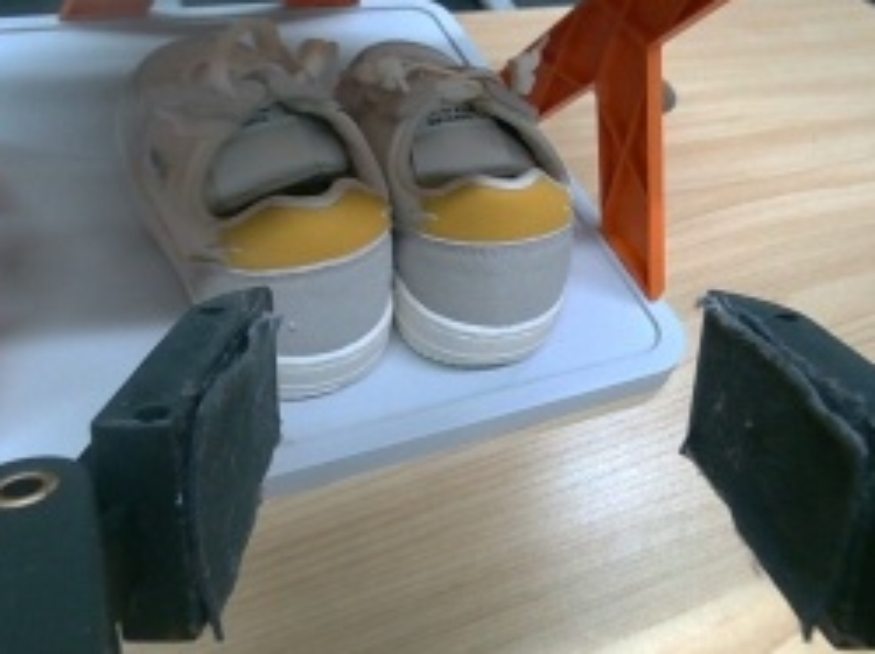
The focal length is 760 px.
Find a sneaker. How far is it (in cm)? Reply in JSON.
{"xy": [257, 169], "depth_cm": 22.2}
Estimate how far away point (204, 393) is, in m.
0.076
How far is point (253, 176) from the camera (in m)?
0.221
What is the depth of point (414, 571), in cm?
21.7
